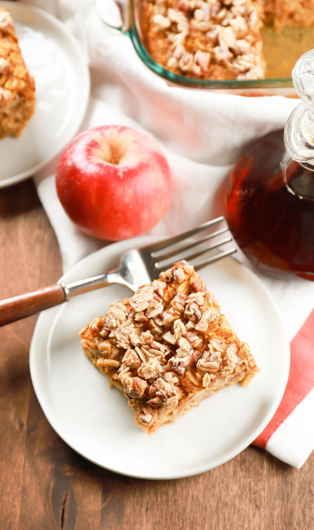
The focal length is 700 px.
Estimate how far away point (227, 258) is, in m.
0.47
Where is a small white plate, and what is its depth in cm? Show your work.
Location: (112, 413)
Endpoints: (34, 385), (286, 372)
Size in the image = √((286 - 34)² + (385 - 372)²) = 252 px
Actual size ≈ 15.9 cm
Distance from the camera = focal length × actual size / size in the image = 700 × 15.9 / 252 = 44.2 cm
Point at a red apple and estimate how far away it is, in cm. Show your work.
Location: (114, 182)
Endpoints: (66, 147), (161, 217)
Size in the image = √((161 - 66)² + (217 - 147)²) = 118 px
Actual size ≈ 7.7 cm
Distance from the camera = focal length × actual size / size in the image = 700 × 7.7 / 118 = 45.7 cm
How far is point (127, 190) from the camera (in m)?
0.45
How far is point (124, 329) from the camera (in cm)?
41.7
